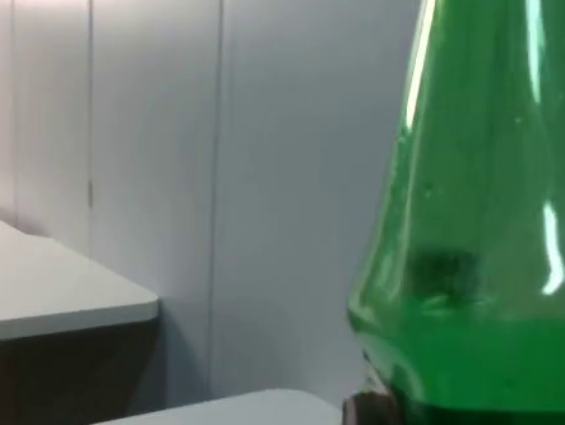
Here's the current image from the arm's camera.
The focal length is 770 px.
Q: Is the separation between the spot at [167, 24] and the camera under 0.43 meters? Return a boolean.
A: False
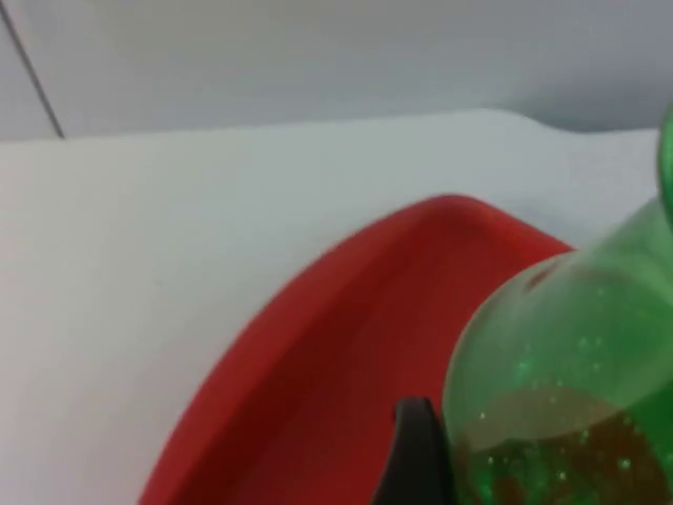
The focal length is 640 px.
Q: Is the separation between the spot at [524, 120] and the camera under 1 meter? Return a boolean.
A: True
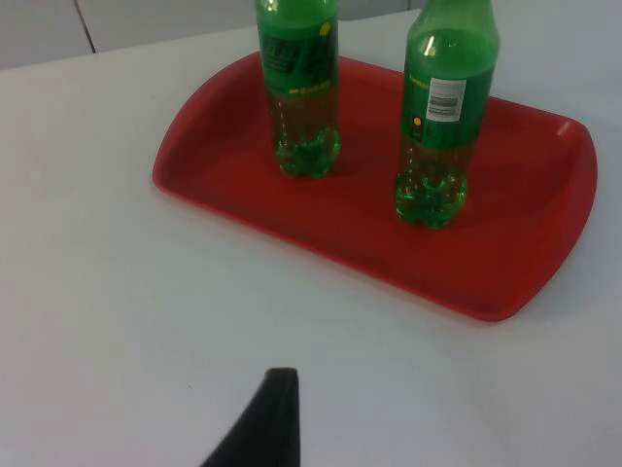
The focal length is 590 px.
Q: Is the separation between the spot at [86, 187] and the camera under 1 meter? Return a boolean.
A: True
